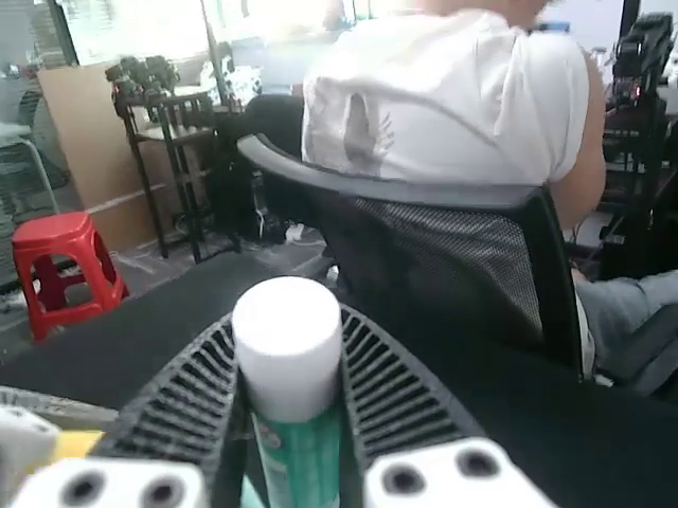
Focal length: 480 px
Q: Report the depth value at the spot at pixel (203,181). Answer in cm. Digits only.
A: 231.1
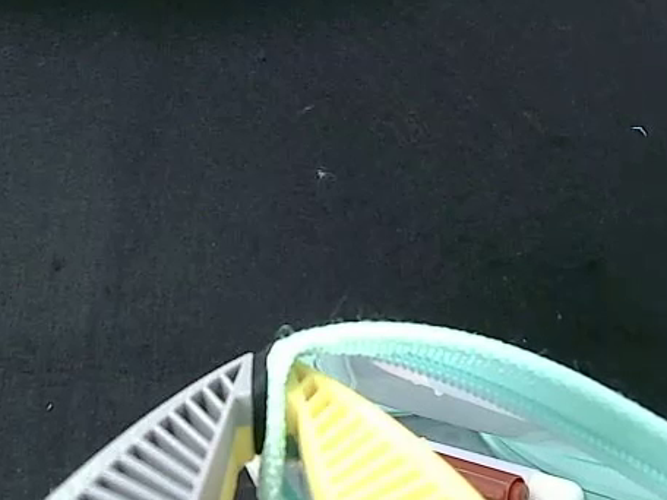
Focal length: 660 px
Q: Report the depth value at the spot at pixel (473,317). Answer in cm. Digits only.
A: 30.0
